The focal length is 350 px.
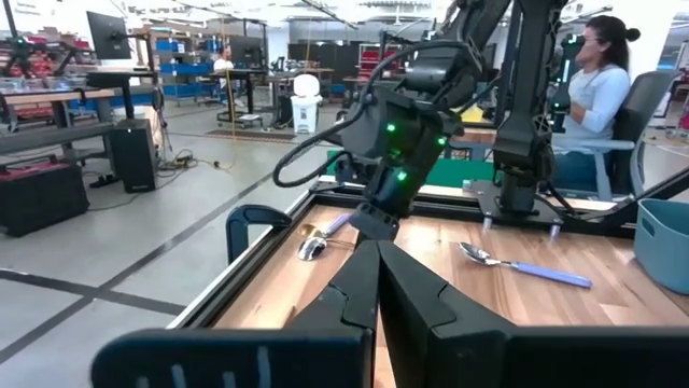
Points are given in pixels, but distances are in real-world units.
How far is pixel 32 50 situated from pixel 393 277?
4265 millimetres

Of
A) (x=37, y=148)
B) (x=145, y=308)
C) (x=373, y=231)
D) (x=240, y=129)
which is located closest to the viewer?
(x=373, y=231)

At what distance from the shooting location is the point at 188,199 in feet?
9.85

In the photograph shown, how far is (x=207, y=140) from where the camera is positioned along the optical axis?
5.12 metres

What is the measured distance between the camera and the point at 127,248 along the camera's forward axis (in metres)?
2.19

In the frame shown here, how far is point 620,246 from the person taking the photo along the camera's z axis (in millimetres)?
543

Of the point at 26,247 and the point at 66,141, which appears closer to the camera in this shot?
the point at 26,247

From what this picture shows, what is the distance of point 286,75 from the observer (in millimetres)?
5041

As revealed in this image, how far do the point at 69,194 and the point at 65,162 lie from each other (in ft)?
0.85

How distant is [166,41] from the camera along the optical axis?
4.85 metres

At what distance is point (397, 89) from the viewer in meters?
0.42

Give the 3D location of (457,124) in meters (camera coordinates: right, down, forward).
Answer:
(0.132, -0.087, 0.418)

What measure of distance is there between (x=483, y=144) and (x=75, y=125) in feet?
11.92

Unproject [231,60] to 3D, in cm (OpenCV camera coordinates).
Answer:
(-164.6, -194.8, 497.7)

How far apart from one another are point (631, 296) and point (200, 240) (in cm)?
230.6

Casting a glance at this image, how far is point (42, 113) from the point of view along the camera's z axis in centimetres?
328.8

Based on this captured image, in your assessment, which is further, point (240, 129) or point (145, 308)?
point (240, 129)
